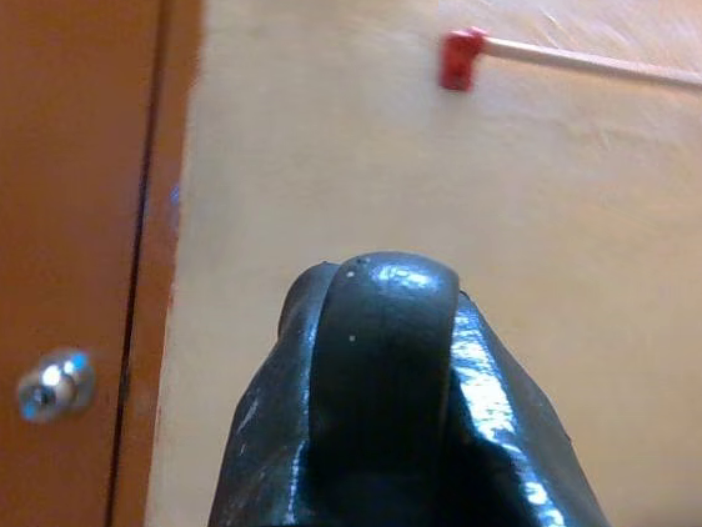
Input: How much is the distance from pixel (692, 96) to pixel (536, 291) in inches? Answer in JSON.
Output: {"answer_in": 10}
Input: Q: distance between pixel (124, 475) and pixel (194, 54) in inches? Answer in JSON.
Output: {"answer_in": 16}
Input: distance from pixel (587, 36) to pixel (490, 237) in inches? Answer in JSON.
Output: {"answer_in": 9}
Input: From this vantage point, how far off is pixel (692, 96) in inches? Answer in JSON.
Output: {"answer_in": 21}
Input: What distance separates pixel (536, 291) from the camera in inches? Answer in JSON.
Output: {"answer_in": 21}
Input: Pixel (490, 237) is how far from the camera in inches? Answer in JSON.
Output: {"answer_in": 20}
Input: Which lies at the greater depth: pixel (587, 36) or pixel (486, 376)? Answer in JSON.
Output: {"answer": "pixel (587, 36)"}
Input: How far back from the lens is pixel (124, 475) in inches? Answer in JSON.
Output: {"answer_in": 19}
